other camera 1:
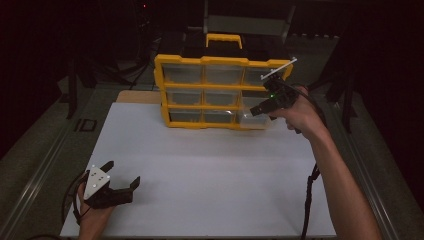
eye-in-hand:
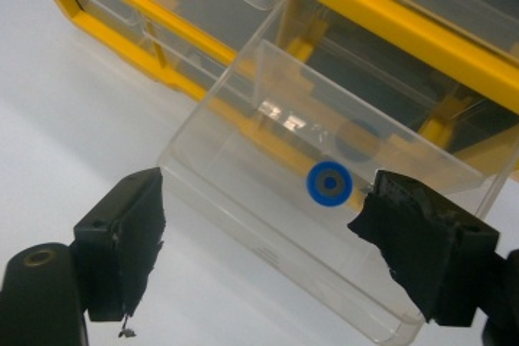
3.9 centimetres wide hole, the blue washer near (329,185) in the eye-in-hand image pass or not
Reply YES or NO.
YES
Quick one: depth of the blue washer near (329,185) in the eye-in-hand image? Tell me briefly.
About 19.7 centimetres from the camera.
